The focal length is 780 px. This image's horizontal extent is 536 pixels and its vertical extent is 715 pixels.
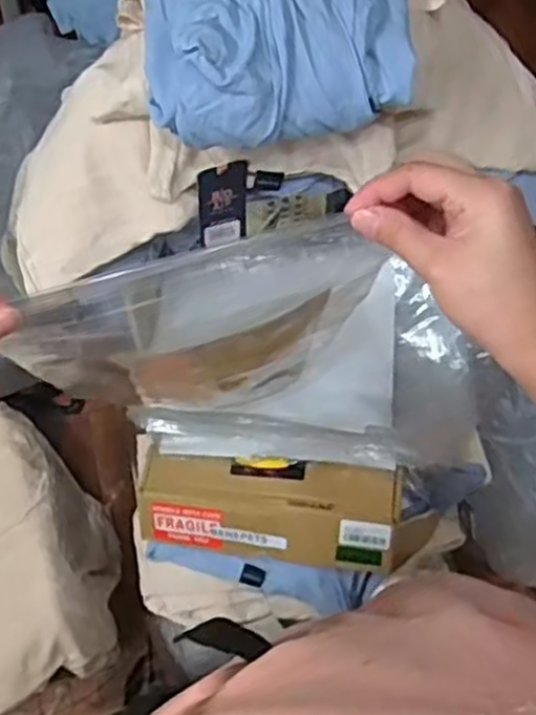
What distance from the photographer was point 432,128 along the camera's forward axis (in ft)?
2.323

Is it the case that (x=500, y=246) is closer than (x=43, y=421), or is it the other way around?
(x=500, y=246)

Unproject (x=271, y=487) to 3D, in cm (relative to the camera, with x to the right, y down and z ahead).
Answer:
(0.3, 13.4, 82.0)

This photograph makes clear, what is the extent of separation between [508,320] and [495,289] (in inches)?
0.63

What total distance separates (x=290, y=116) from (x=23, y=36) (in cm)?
74.2

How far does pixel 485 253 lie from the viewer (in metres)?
0.359

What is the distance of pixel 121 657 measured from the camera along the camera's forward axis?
4.258 ft

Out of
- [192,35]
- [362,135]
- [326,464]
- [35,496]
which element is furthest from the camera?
[35,496]

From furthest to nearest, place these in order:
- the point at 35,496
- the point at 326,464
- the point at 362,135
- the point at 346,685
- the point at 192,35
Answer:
the point at 35,496 → the point at 326,464 → the point at 362,135 → the point at 192,35 → the point at 346,685

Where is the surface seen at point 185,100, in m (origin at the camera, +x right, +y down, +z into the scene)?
(-0.060, -0.187, 0.555)

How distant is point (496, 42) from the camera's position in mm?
695

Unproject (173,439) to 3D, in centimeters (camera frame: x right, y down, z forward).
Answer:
(-10.3, 8.8, 85.2)

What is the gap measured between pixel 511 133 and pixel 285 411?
0.351 m

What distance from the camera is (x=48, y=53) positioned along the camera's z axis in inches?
45.03

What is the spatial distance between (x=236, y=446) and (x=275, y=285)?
185 millimetres

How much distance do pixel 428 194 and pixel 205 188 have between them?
0.331m

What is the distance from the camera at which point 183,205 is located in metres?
0.680

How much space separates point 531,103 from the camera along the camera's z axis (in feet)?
2.355

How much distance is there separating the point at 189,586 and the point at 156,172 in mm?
480

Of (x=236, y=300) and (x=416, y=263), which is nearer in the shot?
(x=416, y=263)

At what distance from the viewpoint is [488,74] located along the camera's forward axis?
69.4cm

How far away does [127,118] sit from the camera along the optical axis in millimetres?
630

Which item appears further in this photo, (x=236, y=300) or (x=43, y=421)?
(x=43, y=421)
